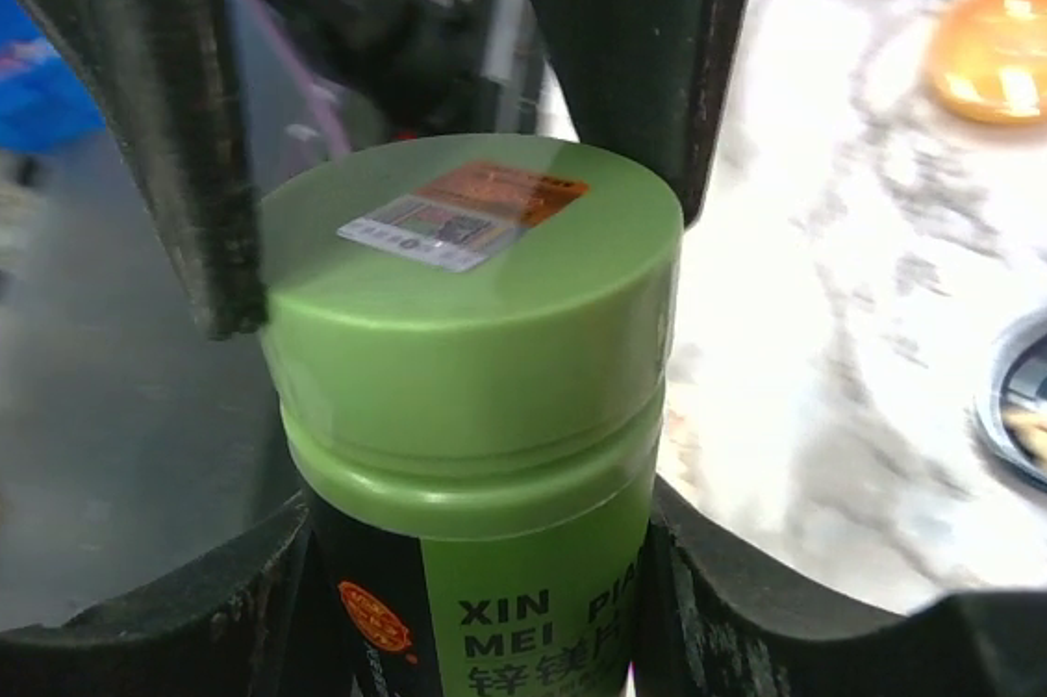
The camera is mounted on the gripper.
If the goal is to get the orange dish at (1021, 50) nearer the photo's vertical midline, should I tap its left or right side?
right
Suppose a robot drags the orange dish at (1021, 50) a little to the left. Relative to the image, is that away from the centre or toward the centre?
toward the centre
